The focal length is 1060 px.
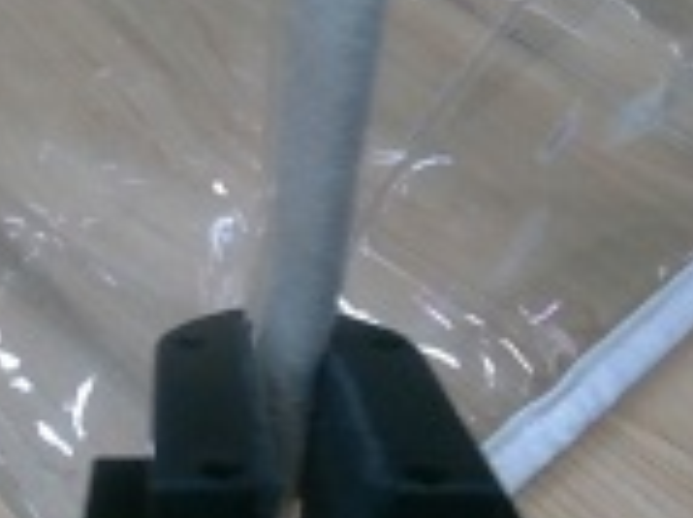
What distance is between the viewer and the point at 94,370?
20.3cm

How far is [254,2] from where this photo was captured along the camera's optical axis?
302mm

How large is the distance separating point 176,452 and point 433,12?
0.813 ft

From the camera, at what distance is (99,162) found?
0.804 ft

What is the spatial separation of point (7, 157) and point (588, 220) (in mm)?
137

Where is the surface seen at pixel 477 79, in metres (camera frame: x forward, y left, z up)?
(0.293, -0.033, 0.047)

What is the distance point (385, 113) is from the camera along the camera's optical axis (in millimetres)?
276

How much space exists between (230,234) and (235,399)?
149mm

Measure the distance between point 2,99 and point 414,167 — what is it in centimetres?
10.2

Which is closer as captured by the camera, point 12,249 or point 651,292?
point 12,249

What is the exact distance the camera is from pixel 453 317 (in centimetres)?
23.1

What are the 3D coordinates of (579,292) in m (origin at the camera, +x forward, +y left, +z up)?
(0.243, -0.050, -0.008)

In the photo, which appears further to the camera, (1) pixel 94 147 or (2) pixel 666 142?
(2) pixel 666 142

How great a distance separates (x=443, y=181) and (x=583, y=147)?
4.1 centimetres

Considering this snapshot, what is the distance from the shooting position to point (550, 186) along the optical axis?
0.267 meters

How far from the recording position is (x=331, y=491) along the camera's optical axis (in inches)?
3.61

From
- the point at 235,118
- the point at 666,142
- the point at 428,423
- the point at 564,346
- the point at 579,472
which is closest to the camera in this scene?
the point at 428,423

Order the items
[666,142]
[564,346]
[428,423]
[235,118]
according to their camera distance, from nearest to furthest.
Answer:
[428,423], [564,346], [235,118], [666,142]

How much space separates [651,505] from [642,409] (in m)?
0.023

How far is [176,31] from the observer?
0.286 m

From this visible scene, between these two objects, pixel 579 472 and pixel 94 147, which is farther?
pixel 94 147

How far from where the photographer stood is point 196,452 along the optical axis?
8.2 cm

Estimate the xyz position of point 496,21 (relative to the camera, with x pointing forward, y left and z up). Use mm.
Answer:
(314, -40, 66)
